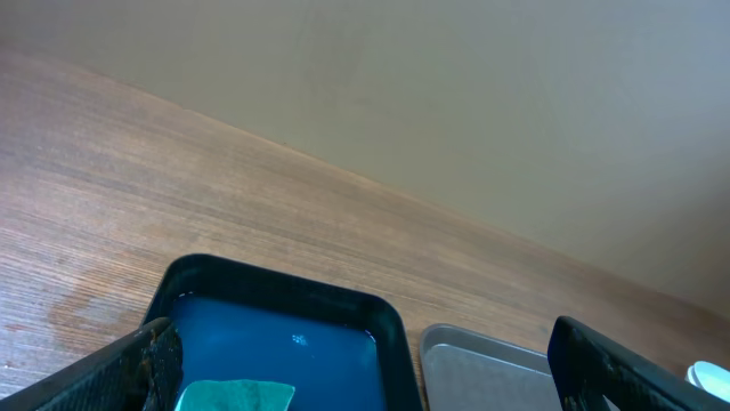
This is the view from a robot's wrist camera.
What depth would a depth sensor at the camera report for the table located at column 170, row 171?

about 0.420 m

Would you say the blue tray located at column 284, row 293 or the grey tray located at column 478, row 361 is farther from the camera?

the grey tray

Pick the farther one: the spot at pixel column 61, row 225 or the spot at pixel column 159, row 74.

the spot at pixel column 159, row 74

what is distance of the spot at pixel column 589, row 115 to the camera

about 0.595 m

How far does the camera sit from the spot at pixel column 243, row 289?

about 0.297 m

